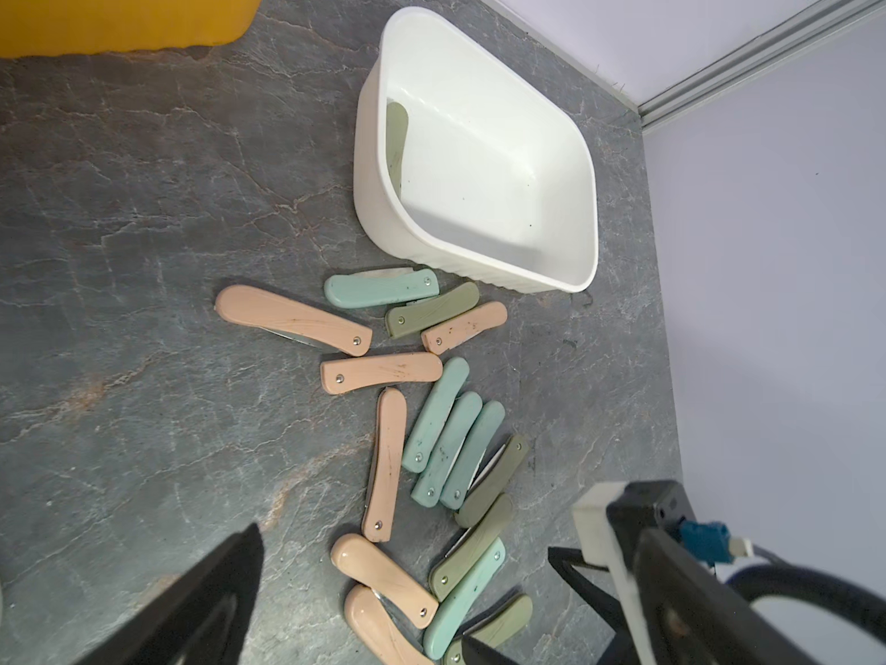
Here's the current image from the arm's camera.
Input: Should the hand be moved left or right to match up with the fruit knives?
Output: Left
